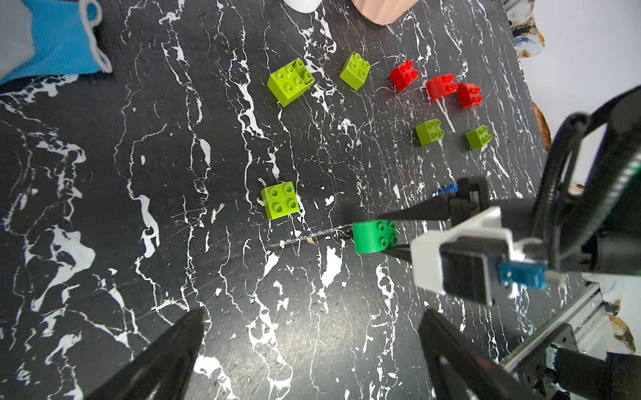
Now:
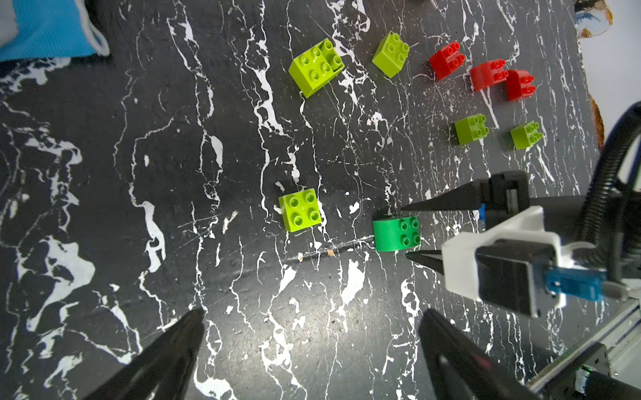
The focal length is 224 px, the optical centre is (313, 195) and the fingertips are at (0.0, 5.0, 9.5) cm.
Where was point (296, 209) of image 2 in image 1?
[276, 199]
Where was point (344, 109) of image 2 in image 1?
[317, 116]
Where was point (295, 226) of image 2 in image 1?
[276, 213]
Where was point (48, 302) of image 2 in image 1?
[52, 285]
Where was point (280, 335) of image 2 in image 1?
[266, 315]
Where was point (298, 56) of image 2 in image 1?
[275, 72]
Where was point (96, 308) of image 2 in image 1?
[95, 290]
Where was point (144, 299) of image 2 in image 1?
[140, 282]
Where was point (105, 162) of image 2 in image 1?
[106, 161]
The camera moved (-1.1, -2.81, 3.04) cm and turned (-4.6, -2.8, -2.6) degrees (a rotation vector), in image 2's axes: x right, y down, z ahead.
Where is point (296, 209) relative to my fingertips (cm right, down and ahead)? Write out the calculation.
Same point in image 1: (276, 199)
Lens distortion: small
Without the rotation = (276, 199) rotated by (4.6, 2.8, 2.6) degrees = (287, 180)
Disparity in y = 180 − 209 = -29 px
Pixels from centre = 180 − 195 = -15 px
Depth = (focal length × move down − pixels from centre × move ahead) / disparity = (224 × (-2.81) − (-15) × 3.04) / (-29) = (-629.44 − (-45.6)) / (-29) = -583.84 / (-29) = 20.1 cm
Right of the camera ≈ -1.4 cm
Down from the camera ≈ 1.1 cm
From the fingertips = (right, down, depth) − fingertips = (-1.4, 1.1, 20.1) − (0.0, 5.0, 9.5) = (-1.4, -3.9, 10.6) cm
Between the fingers? no
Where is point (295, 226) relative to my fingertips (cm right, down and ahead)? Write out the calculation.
Same point in image 1: (276, 213)
Lens distortion: small
Without the rotation = (276, 213) rotated by (4.6, 2.8, 2.6) degrees = (287, 193)
Disparity in y = 193 − 226 = -33 px
Pixels from centre = 193 − 195 = -2 px
Depth = (focal length × move down − pixels from centre × move ahead) / disparity = (224 × (-2.81) − (-2) × 3.04) / (-33) = (-629.44 − (-6.08)) / (-33) = -623.36 / (-33) = 18.9 cm
Right of the camera ≈ -1.4 cm
Down from the camera ≈ 2.4 cm
From the fingertips = (right, down, depth) − fingertips = (-1.4, 2.4, 18.9) − (0.0, 5.0, 9.5) = (-1.4, -2.6, 9.4) cm
Between the fingers? no
